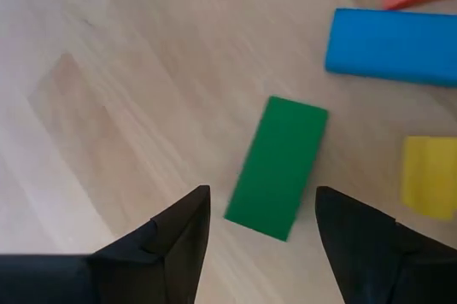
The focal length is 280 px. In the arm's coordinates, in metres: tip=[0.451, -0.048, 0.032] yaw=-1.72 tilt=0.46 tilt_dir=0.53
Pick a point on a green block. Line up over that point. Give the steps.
Green block: pixel (266, 200)
Spot straight below the gripper: (272, 196)
Offset right in the picture ≈ -0.004 m
Offset up in the picture ≈ -0.003 m
Picture right, in the arm's axes = (cos(yaw), sin(yaw)) = (cos(-1.72), sin(-1.72)) = (-0.149, -0.989)
Picture up, in the arm's axes = (-sin(yaw), cos(yaw)) = (0.989, -0.149)
Move = offset right × picture right + offset up × picture up = -0.004 × (-0.149, -0.989) + (-0.003) × (0.989, -0.149) = (-0.002, 0.004) m
Target = tip + move = (0.451, -0.048) + (-0.002, 0.004) = (0.449, -0.044) m
Length of the move = √((-0.002)² + 0.004²) = 0.004 m
Lined up before moving (within 0.02 m)? 0.004 < 0.02, so yes
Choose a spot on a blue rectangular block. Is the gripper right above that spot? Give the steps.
Blue rectangular block: pixel (446, 50)
Spot straight below the gripper: (272, 196)
Offset right in the picture ≈ 0.066 m
Offset up in the picture ≈ 0.057 m
Picture right, in the arm's axes = (cos(yaw), sin(yaw)) = (cos(-1.72), sin(-1.72)) = (-0.149, -0.989)
Picture up, in the arm's axes = (-sin(yaw), cos(yaw)) = (0.989, -0.149)
Move = offset right × picture right + offset up × picture up = 0.066 × (-0.149, -0.989) + 0.057 × (0.989, -0.149) = (0.047, -0.074) m
Target = tip + move = (0.451, -0.048) + (0.047, -0.074) = (0.498, -0.122) m
Length of the move = √(0.047² + (-0.074)²) = 0.088 m
Lined up (within 0.02 m)? 0.088 ≥ 0.02, so no
